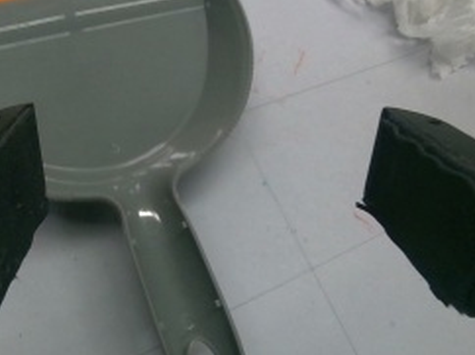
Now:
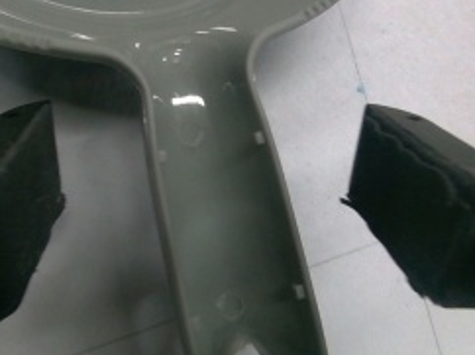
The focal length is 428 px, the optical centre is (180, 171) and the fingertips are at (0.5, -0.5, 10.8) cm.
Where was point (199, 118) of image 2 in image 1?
[155, 220]
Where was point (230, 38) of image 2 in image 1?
[166, 171]
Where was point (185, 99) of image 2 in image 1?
[146, 212]
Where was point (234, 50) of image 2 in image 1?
[167, 178]
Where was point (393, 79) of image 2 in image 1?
[286, 172]
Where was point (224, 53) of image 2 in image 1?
[162, 181]
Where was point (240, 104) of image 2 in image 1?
[173, 208]
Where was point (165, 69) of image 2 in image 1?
[132, 197]
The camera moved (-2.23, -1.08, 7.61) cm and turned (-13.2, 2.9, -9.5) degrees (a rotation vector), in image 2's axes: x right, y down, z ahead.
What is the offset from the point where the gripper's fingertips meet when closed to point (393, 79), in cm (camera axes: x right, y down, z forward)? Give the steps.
Same point in image 1: (286, 172)
Lens distortion: small
With the camera's turn undone = (286, 172) rotated by (13.2, -2.9, 9.5) degrees = (272, 89)
Shift in x = 272 - 393 = -121 px
Pixels from centre = 272 - 180 = 92 px
Depth = (focal length × move right - pixels from centre × move ahead) / shift = (428 × (-2.23) - 92 × 7.61) / (-121) = (-954.44 - 700.12) / (-121) = -1654.56 / (-121) = 13.7 cm
Right of the camera = (x - centre x) × depth / focal length = (393 - 180) × 13.7 / 428 = 6.8 cm
Down from the camera = (y - centre y) × depth / focal length = (79 - 171) × 13.7 / 428 = -2.9 cm
From the fingertips = (right, down, depth) - fingertips = (6.8, -2.9, 13.7) - (0.5, -0.5, 10.8) = (6.3, -2.4, 2.9) cm
Between the fingers? no
